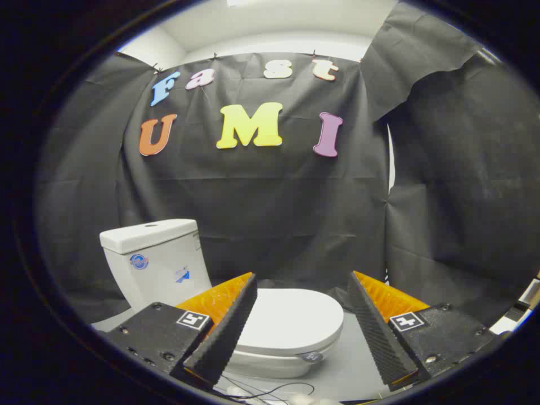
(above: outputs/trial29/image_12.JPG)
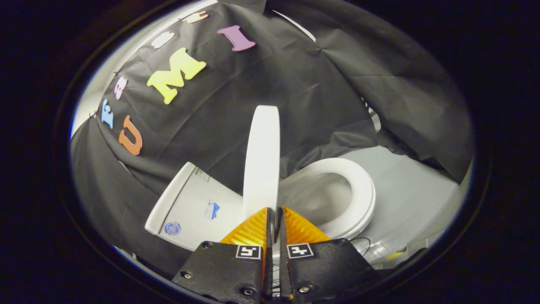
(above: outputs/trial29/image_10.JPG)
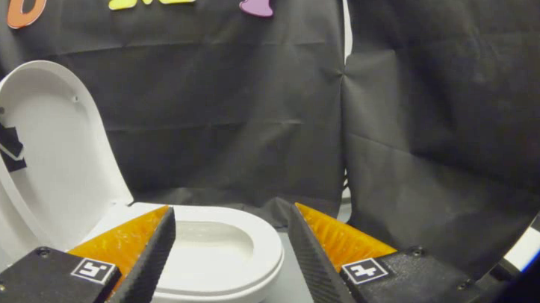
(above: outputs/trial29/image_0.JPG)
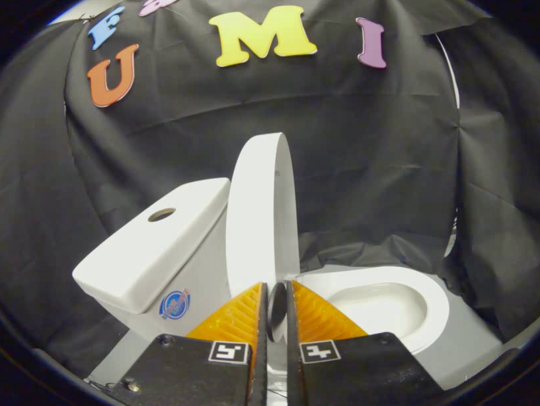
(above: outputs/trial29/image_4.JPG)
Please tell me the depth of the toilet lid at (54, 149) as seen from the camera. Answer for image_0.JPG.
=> About 37.5 cm
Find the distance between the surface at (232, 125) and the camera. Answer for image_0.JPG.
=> About 107.5 cm
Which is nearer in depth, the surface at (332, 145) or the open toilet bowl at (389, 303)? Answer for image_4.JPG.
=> The open toilet bowl at (389, 303)
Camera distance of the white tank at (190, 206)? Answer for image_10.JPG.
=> About 33.7 cm
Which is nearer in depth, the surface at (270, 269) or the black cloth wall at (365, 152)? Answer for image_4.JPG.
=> The surface at (270, 269)
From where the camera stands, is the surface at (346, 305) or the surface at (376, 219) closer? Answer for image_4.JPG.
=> The surface at (346, 305)
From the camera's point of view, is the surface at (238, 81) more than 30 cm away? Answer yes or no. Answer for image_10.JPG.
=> Yes
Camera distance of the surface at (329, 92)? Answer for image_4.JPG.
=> About 74.1 cm
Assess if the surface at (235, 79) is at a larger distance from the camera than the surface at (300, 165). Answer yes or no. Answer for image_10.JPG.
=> No
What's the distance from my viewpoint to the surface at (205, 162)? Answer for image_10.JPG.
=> About 96.0 cm
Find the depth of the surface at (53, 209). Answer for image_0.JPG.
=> About 34.7 cm
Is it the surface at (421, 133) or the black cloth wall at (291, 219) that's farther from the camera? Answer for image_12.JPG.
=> The black cloth wall at (291, 219)
